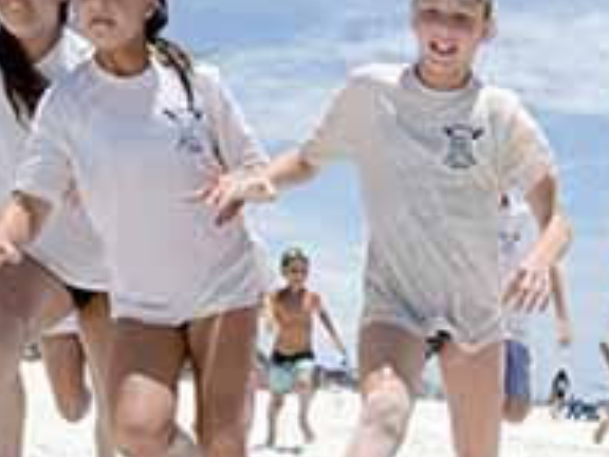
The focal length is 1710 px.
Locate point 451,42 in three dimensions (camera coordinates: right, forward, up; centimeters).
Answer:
(38, 438, 47)

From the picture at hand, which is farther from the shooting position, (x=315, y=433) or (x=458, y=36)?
(x=315, y=433)

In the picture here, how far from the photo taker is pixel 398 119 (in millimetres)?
4486

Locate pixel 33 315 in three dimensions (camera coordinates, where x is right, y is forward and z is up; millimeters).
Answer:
(-797, 5287, -264)

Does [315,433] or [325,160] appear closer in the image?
[325,160]

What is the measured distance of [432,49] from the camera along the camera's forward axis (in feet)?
14.4

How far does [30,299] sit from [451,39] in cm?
163

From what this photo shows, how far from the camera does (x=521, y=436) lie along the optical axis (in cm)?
1507

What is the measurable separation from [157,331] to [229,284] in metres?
0.22

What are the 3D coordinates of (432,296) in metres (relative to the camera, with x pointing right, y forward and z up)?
(0.34, 4.48, -0.18)

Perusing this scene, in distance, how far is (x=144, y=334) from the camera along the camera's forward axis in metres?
4.37

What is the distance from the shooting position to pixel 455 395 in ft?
15.5

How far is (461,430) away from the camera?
15.9ft

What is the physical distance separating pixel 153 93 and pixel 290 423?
10.8 meters

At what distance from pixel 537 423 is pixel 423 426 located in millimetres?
8642

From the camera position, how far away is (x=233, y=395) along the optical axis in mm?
4284

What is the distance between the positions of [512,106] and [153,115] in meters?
0.95

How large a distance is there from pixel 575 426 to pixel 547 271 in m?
18.8

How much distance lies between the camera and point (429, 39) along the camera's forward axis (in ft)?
14.4

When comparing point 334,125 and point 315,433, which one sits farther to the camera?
point 315,433

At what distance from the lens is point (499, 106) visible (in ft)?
14.9
